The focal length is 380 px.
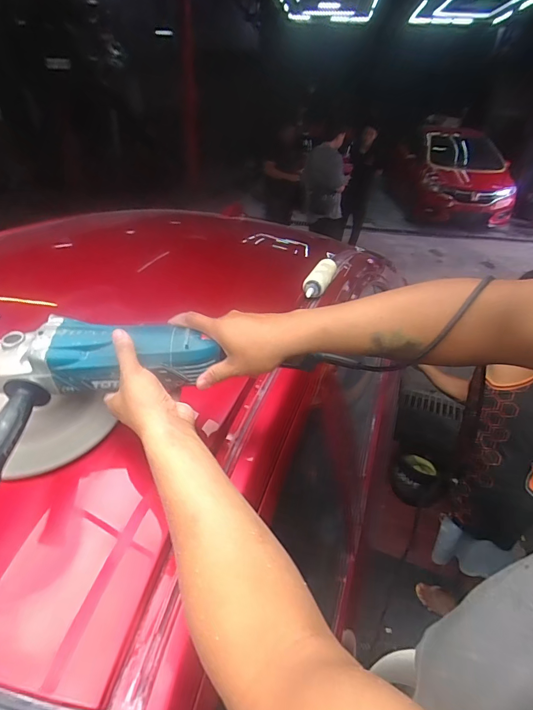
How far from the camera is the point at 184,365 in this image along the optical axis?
47.8cm

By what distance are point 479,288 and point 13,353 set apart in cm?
55.1

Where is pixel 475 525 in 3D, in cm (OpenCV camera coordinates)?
(73.2, 59.8, 134.2)

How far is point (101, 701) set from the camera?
35.4 cm

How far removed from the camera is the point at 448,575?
1.872 metres

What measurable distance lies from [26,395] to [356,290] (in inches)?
50.65

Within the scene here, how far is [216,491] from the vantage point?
355mm

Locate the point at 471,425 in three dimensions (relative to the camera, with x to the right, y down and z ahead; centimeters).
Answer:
(75.6, 25.8, 140.8)

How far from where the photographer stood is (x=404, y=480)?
2164mm

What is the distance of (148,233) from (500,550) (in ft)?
5.966

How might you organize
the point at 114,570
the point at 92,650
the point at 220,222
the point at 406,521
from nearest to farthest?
the point at 92,650 < the point at 114,570 < the point at 220,222 < the point at 406,521

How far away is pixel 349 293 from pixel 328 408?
47.2cm

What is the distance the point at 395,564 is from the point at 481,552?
0.681 metres

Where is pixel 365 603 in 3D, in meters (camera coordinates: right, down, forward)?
(0.460, 1.158, 1.786)

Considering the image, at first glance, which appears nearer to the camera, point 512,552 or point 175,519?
point 175,519

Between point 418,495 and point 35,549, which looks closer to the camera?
point 35,549

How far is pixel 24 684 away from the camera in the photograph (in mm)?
354

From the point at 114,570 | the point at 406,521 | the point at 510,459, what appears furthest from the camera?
the point at 406,521

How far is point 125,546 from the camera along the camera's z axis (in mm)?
439

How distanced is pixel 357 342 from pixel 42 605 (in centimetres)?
43.7

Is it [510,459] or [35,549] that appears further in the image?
[510,459]

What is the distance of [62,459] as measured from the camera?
479mm

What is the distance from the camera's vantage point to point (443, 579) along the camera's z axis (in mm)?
1864
